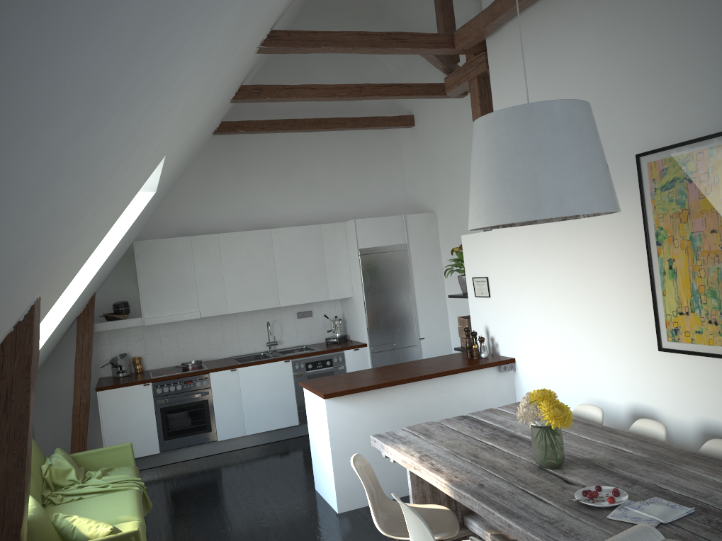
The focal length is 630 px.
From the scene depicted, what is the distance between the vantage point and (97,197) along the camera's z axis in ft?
7.17

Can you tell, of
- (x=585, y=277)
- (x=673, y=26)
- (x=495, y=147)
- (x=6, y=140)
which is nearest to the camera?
(x=6, y=140)

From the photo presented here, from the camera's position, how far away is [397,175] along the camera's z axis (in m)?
8.28

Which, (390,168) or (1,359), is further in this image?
(390,168)

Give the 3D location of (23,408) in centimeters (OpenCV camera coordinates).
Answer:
(-129, 53, 240)

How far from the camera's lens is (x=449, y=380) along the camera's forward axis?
5080 mm

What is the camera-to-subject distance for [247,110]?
7624 millimetres

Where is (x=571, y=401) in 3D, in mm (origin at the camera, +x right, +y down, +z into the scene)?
(1545, 965, 4615)

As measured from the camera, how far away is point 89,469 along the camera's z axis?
16.5ft

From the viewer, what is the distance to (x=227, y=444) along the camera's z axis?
6750 millimetres

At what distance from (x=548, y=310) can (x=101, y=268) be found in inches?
137

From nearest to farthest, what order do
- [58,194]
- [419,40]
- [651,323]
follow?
[58,194] → [651,323] → [419,40]

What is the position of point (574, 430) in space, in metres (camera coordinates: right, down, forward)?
(1.20, 0.90, 3.53)

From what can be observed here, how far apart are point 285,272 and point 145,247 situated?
156 centimetres

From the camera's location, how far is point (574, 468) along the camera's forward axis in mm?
2942

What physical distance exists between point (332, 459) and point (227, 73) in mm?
2831

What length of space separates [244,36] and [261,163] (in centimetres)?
454

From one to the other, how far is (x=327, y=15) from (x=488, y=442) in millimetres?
5588

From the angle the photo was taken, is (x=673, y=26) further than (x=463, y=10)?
No

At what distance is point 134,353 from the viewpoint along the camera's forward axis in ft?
23.3

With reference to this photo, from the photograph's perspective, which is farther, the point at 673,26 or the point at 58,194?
the point at 673,26

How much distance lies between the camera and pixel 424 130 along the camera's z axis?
7671mm

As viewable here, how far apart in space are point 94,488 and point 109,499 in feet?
0.88
